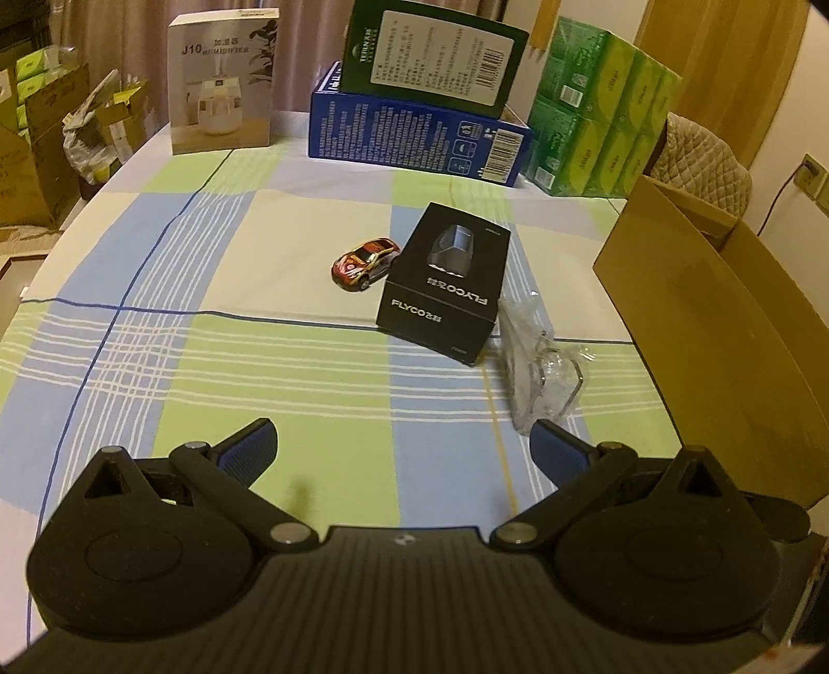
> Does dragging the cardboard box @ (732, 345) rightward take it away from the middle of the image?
yes
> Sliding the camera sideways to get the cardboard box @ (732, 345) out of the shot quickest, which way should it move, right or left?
left
